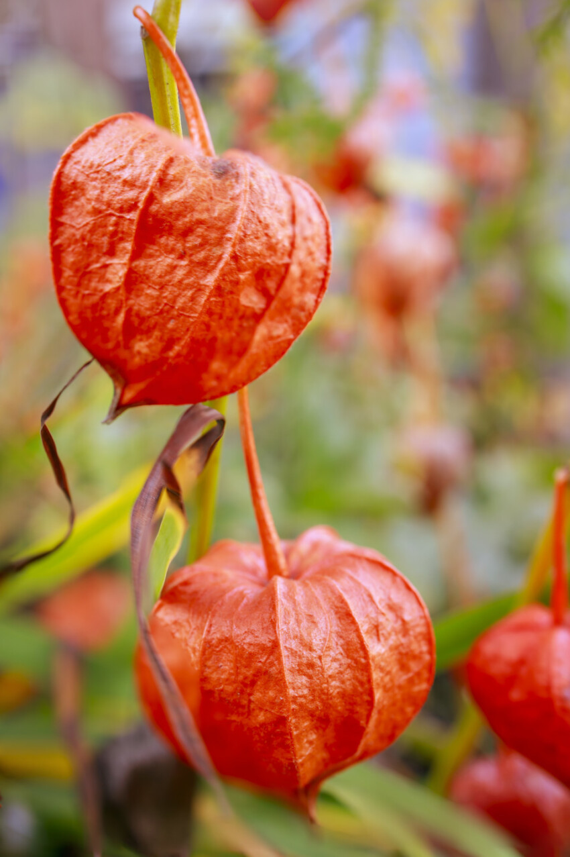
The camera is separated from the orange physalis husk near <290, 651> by 0.159 m.
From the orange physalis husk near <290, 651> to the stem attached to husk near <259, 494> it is 0.029 m.
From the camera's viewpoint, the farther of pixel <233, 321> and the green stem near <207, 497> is the green stem near <207, 497>.
